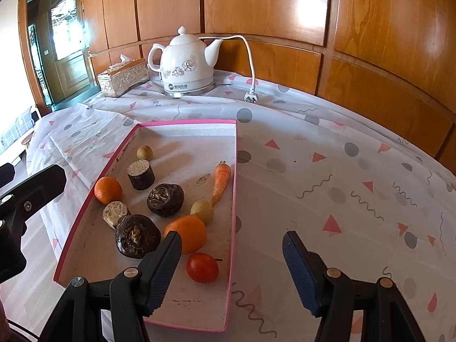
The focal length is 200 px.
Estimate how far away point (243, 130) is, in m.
0.35
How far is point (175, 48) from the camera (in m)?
0.40
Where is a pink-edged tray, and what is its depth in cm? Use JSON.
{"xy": [189, 149], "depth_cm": 30.7}
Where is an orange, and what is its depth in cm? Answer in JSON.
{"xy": [191, 228], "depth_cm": 17.3}
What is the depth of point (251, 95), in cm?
41.5
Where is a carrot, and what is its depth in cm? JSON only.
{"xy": [222, 171], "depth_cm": 24.6}
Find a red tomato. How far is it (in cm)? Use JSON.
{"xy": [201, 265], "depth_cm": 15.7}
